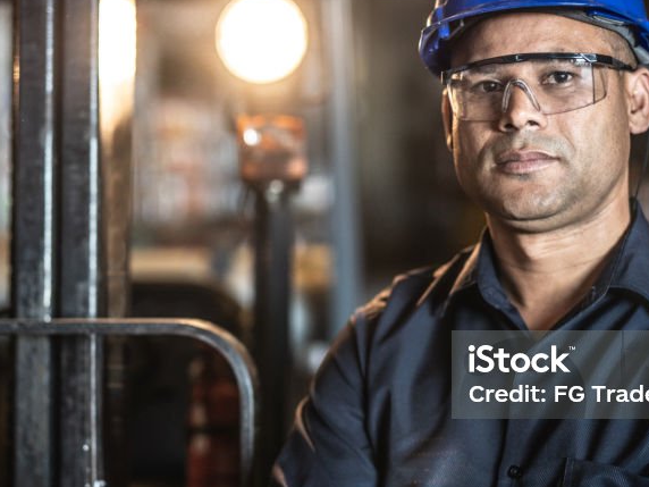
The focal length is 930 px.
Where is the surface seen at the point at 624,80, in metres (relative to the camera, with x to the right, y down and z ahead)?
(0.72, -0.39, 2.24)

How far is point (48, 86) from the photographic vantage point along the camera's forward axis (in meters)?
2.57

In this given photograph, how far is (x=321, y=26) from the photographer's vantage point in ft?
12.3

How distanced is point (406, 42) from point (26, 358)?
17.7 meters

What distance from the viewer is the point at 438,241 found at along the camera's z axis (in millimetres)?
19826

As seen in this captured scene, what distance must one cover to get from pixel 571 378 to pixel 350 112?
13.8 feet

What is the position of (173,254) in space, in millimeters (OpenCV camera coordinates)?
(-1457, 110, 9014)

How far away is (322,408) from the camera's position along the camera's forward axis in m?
2.22

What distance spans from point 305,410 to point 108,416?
25.9 inches

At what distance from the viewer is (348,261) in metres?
6.10

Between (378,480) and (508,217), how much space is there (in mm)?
684

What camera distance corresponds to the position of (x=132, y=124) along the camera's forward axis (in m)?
2.78

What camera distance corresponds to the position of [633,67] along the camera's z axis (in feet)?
7.39

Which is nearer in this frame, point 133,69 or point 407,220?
point 133,69

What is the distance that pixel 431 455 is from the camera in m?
2.07

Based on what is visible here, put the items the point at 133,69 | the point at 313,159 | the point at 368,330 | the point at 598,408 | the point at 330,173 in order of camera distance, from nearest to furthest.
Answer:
the point at 598,408
the point at 368,330
the point at 133,69
the point at 330,173
the point at 313,159

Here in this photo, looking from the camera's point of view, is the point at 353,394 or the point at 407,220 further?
the point at 407,220

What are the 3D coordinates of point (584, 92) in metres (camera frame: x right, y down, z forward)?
(0.60, -0.35, 2.14)

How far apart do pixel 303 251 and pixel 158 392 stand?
13.9 feet

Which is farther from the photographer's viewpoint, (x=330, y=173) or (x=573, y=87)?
(x=330, y=173)

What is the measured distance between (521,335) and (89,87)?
132 centimetres

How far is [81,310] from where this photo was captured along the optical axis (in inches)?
101

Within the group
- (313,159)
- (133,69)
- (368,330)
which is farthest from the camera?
(313,159)
